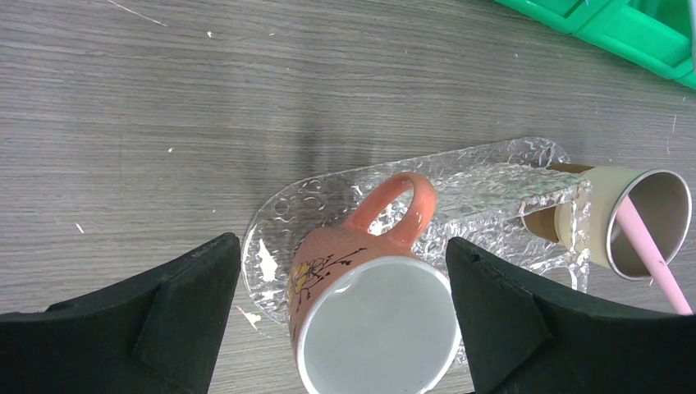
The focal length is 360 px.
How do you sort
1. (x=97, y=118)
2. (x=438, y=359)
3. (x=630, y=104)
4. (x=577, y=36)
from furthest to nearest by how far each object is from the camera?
1. (x=630, y=104)
2. (x=577, y=36)
3. (x=97, y=118)
4. (x=438, y=359)

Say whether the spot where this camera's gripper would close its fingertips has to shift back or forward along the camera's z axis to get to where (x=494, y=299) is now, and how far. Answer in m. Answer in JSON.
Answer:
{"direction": "back", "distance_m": 0.049}

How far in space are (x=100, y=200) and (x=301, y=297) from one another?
0.465ft

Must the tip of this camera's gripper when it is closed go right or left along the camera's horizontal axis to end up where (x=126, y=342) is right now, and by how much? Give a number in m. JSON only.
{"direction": "left", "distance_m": 0.044}

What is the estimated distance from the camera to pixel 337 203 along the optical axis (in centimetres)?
25.4

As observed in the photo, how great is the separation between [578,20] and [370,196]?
0.19 metres

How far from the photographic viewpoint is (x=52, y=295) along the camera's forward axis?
0.21 m

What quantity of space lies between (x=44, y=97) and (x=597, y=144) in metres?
0.41

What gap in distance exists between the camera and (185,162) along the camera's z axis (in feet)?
0.72

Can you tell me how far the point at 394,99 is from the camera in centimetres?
25.3

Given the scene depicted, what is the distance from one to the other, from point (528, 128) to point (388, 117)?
0.13 metres

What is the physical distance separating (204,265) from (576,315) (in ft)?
0.33

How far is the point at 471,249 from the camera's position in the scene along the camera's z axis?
0.404ft

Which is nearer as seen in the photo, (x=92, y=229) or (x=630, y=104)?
(x=92, y=229)

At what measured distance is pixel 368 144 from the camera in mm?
254

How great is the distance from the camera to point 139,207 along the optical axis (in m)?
0.22

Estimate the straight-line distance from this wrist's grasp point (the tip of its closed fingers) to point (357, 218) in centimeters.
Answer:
7.9

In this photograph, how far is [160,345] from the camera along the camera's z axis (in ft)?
0.28

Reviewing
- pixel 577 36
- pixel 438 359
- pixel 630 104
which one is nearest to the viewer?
pixel 438 359

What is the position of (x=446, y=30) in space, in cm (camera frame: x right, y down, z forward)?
(7.1, -12.1, 25.4)

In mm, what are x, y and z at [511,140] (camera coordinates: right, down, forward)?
(135, -48, 290)

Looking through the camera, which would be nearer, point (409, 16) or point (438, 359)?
point (438, 359)

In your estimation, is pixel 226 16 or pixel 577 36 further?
pixel 577 36

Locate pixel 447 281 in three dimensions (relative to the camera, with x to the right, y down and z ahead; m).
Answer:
(0.047, 0.038, 0.165)

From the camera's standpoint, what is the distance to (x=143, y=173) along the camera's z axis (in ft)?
0.70

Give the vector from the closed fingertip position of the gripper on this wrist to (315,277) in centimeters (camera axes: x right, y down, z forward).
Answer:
(-1.2, 1.8, 1.3)

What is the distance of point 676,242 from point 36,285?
0.42 m
